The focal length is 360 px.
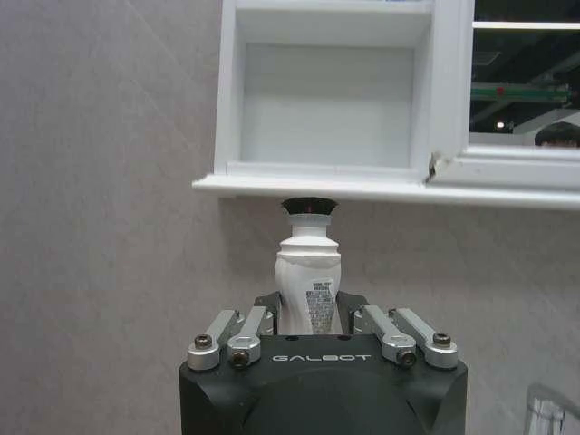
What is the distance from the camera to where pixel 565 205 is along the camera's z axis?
426 millimetres

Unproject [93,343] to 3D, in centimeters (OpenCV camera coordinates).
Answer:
(-31.8, 19.5, 56.1)

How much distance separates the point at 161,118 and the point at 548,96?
1.883 ft

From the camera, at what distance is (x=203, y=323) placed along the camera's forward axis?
1.827ft

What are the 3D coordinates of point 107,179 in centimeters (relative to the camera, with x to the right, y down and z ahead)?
(-29.6, -6.8, 56.3)

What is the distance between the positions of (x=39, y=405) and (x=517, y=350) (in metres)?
0.758

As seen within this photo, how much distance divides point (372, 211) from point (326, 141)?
0.128m

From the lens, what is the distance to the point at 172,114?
0.562 meters

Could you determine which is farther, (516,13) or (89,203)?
(89,203)

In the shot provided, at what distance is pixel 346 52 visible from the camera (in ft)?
1.788

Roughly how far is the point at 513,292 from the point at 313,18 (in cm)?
49.2

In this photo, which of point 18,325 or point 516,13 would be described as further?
point 18,325

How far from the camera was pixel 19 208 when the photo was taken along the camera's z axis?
0.567 meters

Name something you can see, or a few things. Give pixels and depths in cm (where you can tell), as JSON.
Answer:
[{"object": "cabinet", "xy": [326, 91], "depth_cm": 54.7}, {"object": "black cap", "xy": [309, 207]}]

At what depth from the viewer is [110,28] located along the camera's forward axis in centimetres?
56.5

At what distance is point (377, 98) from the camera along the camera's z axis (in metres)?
0.545

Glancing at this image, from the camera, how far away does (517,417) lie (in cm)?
53.4

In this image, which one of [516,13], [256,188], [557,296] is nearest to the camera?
[256,188]
